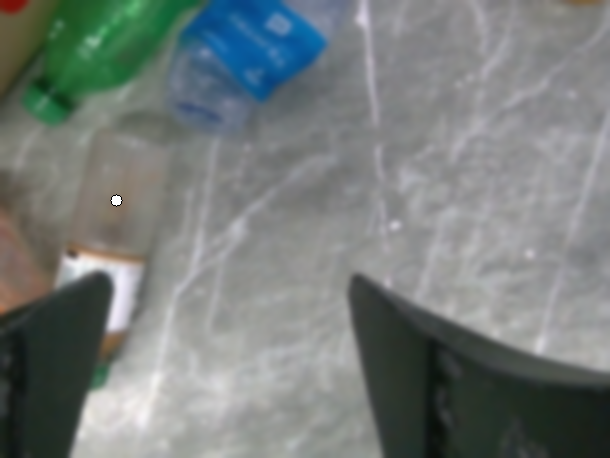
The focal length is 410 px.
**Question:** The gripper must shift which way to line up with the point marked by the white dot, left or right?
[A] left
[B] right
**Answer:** [A]

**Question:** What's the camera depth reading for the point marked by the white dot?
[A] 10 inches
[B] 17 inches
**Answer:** [A]

